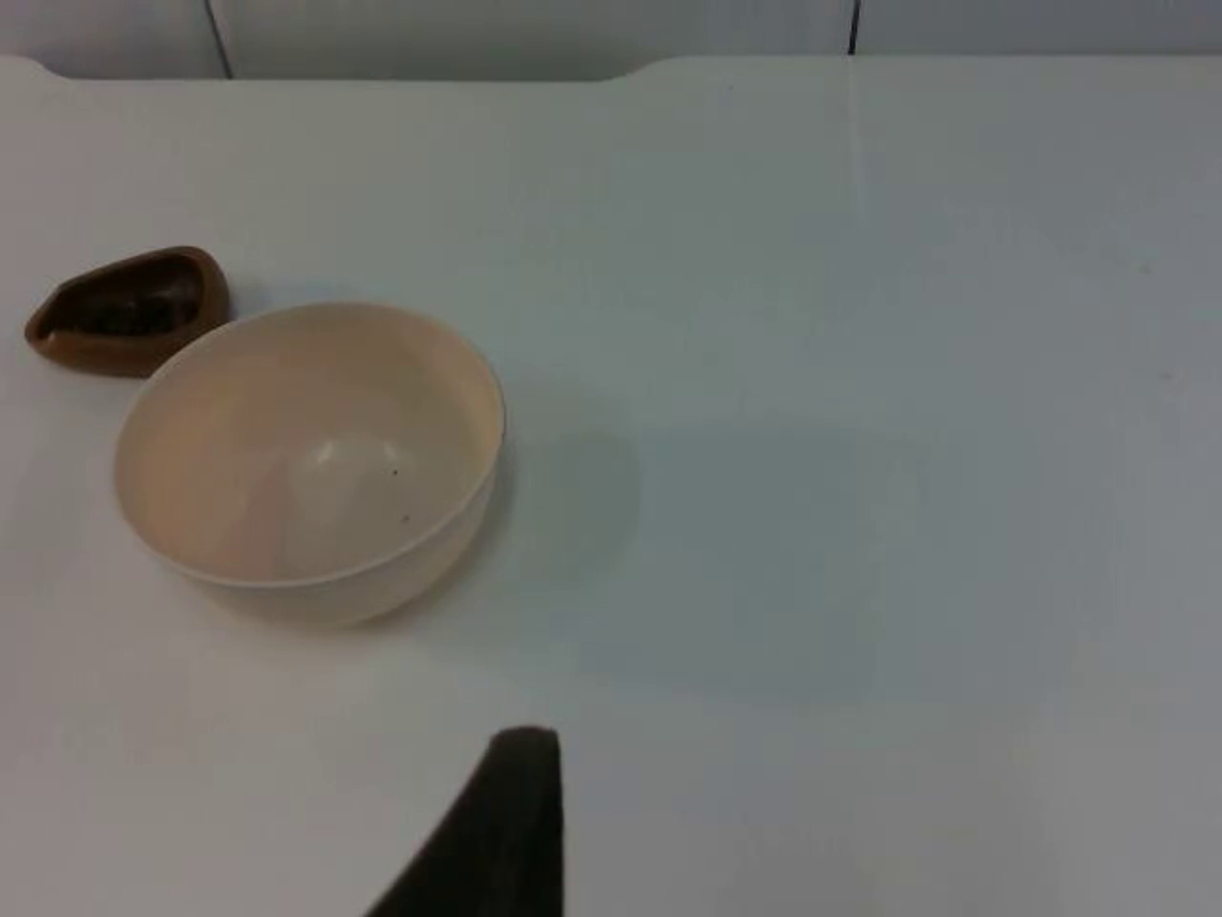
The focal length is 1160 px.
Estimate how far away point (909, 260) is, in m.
0.593
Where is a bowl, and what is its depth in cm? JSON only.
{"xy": [304, 461], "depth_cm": 50.9}
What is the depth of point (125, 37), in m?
0.744
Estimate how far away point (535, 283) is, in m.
0.593
